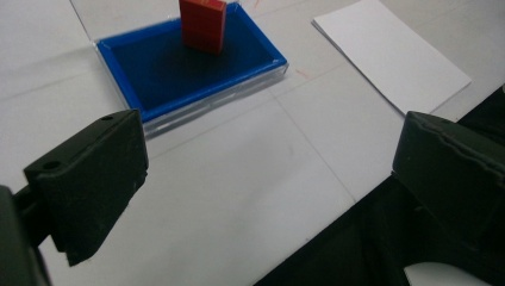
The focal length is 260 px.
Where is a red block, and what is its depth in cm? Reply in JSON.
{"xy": [203, 12], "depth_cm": 18.4}
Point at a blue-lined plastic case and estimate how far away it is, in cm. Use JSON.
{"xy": [175, 80], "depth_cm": 19.8}
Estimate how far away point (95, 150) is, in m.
0.065
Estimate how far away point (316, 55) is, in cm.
25.6
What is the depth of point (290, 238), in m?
0.174
